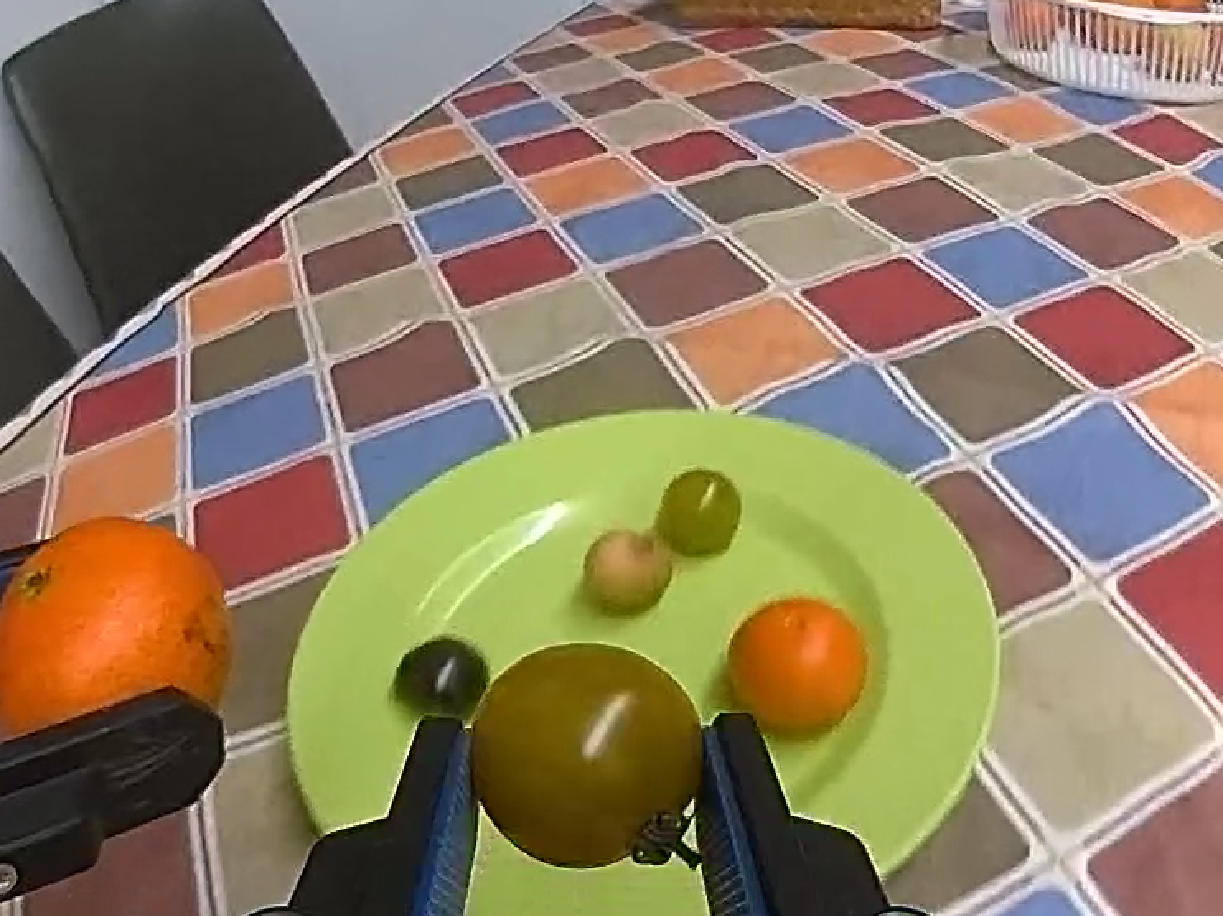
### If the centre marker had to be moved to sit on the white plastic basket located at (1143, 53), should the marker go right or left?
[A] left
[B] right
B

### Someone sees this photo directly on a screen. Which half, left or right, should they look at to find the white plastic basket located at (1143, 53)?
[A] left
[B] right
B

